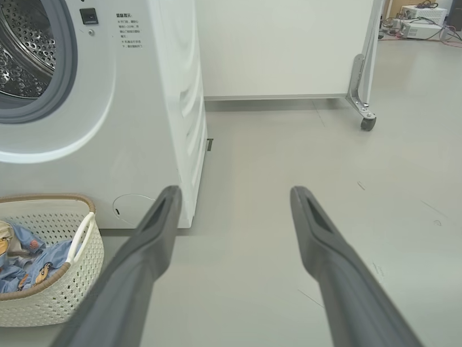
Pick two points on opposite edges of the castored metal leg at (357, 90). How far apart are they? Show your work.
True size ~ 24.6 cm
Edges: (353, 65), (365, 130)
Size in pixels = sqrt((365 - 353)**2 + (130 - 65)**2) = 66 px
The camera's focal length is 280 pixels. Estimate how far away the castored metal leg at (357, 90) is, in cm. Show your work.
Distance from the camera = focal length * true size / size in pixels = 280 * 24.6 / 66 = 104.4 cm
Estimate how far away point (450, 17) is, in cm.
212.6
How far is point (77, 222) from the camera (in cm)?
58.9
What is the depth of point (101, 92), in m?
0.45
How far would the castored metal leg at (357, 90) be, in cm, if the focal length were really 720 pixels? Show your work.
Distance from the camera = focal length * true size / size in pixels = 720 * 24.6 / 66 = 268.4 cm
